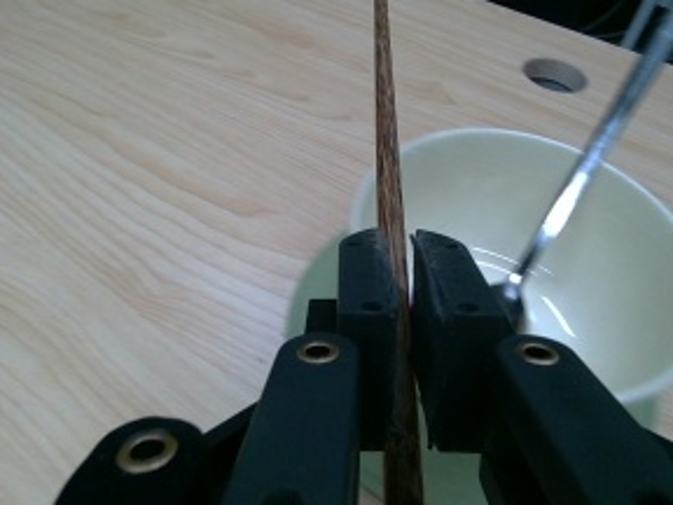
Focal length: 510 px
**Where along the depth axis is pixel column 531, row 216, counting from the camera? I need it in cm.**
Somewhere near 22.0 cm.

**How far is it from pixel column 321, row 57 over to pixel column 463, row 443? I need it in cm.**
It comes to 34.6 cm.

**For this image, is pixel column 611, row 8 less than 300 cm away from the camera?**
Yes

